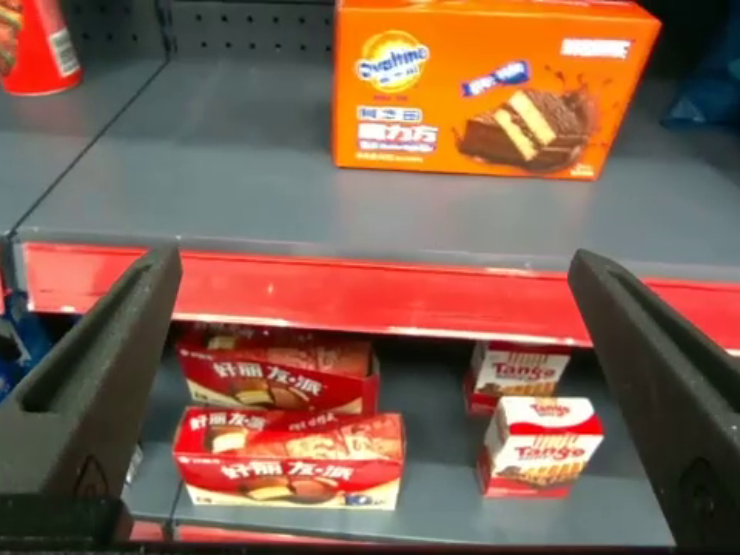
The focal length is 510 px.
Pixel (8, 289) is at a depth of 10.7 in.
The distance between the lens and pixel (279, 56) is 18.1 in.
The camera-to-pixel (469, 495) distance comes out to 22.6 in.
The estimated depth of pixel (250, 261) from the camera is 10.2 in.
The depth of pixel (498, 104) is 11.5 in.
